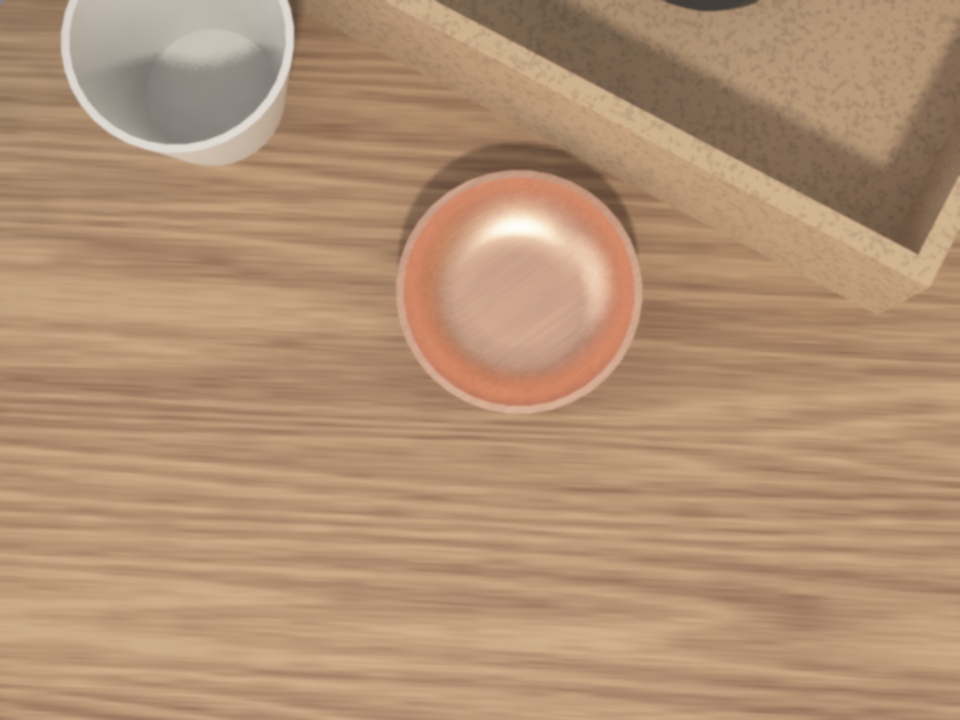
What depth does the camera see the bowl at (x=519, y=291) at? No need to be exact.
Answer:
25 inches.
How far away does point (x=870, y=659) sit from the point where this was shot? No need to be exact.
Answer:
Somewhere near 25 inches.
What's the straight distance from the cup at (x=182, y=72) over to the bowl at (x=519, y=291)? No need to be exact.
Answer:
Just about 7 inches.
